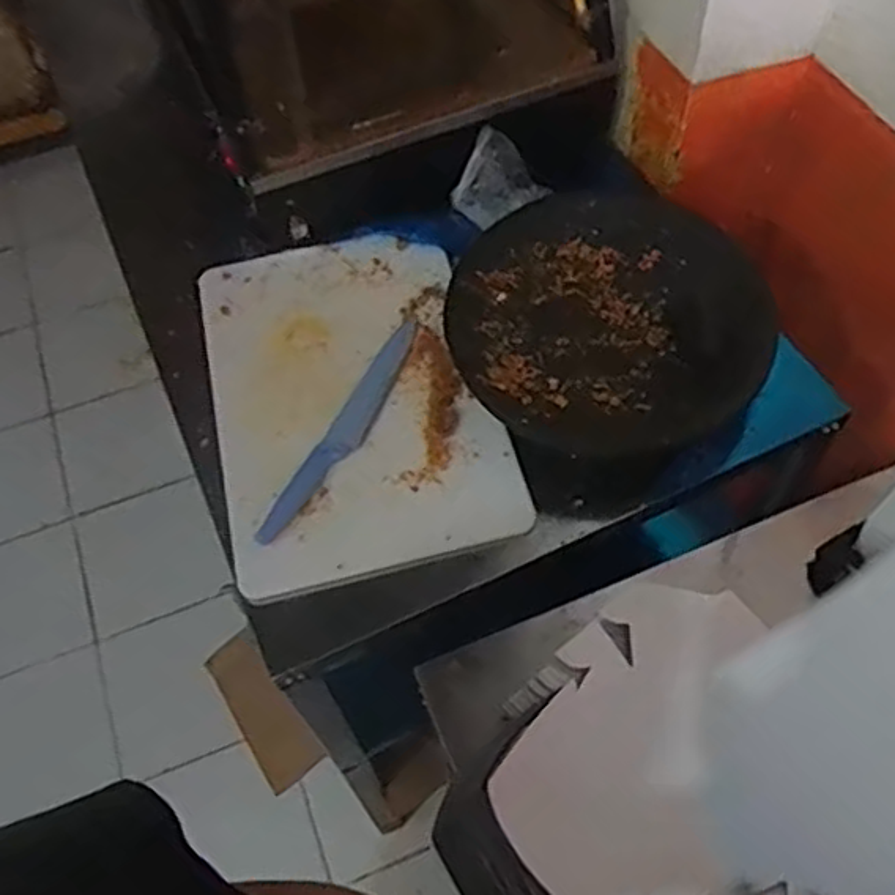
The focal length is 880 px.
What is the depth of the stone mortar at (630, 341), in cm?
97.0
